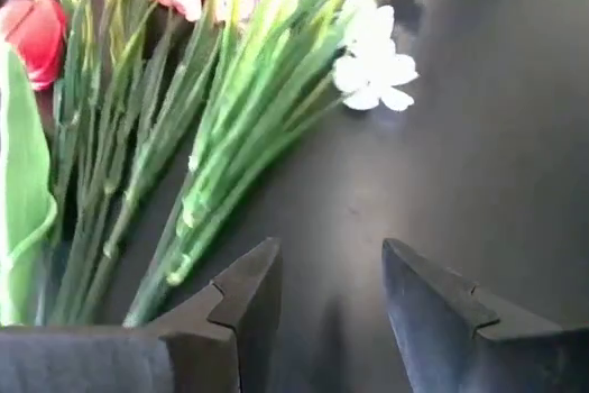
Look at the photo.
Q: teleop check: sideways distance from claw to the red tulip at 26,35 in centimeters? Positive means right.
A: -13.0
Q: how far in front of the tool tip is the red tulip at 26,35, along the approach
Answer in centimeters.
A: 7.3
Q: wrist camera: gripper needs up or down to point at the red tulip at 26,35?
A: up
